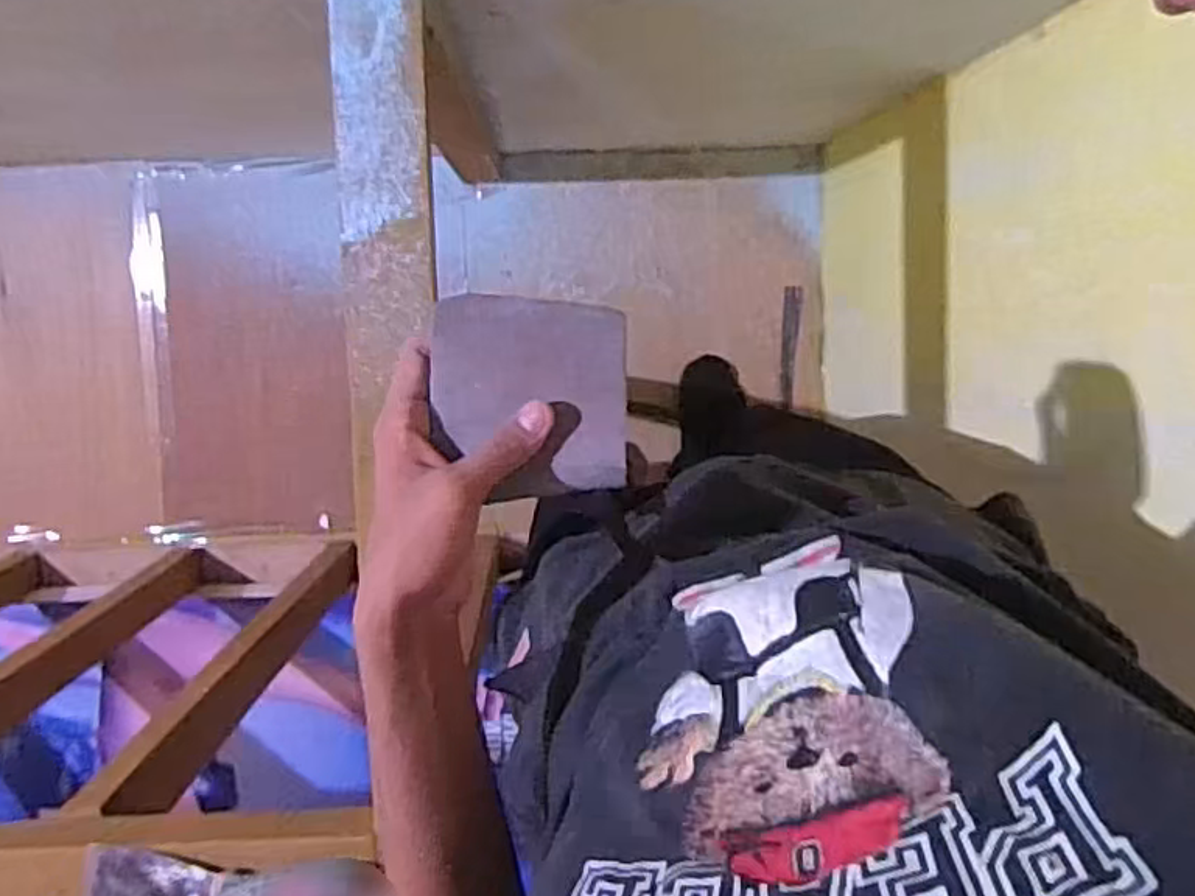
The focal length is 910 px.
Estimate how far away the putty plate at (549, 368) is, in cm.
45.1
